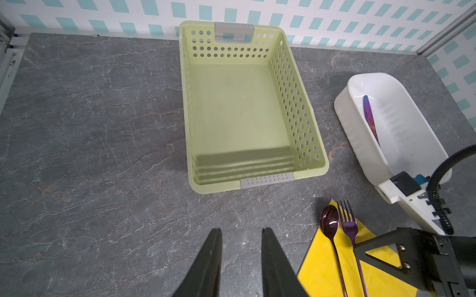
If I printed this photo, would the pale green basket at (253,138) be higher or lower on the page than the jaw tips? Higher.
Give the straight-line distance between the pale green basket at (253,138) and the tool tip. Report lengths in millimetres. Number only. 253
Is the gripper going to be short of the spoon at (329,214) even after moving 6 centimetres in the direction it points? Yep.
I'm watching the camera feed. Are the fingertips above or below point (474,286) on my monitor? Above.
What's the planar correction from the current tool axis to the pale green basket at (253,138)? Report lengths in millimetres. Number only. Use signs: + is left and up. (-29, -56)
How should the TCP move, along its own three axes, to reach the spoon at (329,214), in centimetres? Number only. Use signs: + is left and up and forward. (-16.1, -15.3, 14.9)
